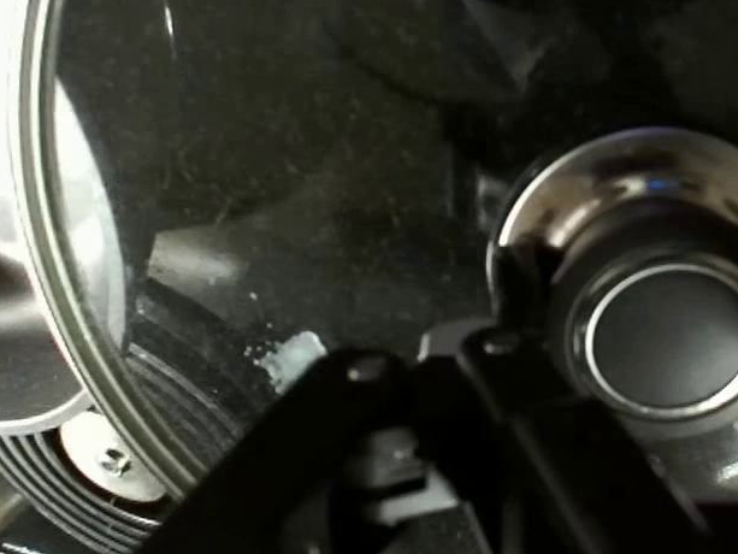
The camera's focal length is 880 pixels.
From the look of it, the spot at pixel (682, 193) is 15.5 cm from the camera.
From the viewpoint of this photo, the spot at pixel (308, 485) is 9.8 cm away.
A string stretched from the spot at pixel (7, 440) to the spot at pixel (495, 352) would measure 41.6 cm.
Looking through the camera, the spot at pixel (677, 357) is about 14.9 cm away.
The spot at pixel (362, 505) sits 11.8 cm from the camera.
